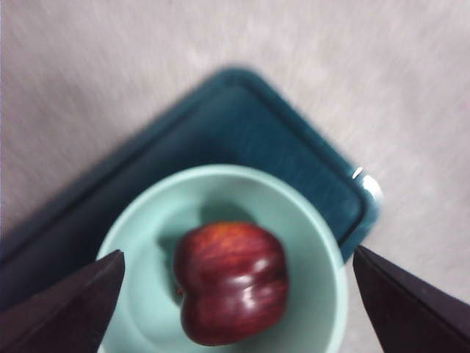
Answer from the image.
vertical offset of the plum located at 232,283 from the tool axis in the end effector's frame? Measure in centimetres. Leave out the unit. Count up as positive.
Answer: -4.0
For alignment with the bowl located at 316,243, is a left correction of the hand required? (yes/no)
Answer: no
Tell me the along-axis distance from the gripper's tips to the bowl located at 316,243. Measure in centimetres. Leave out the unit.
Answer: 6.0
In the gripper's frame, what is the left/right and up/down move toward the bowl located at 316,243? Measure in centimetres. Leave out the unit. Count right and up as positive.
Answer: 4.2, -3.1
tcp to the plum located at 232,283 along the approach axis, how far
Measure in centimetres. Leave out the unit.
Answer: 3.6
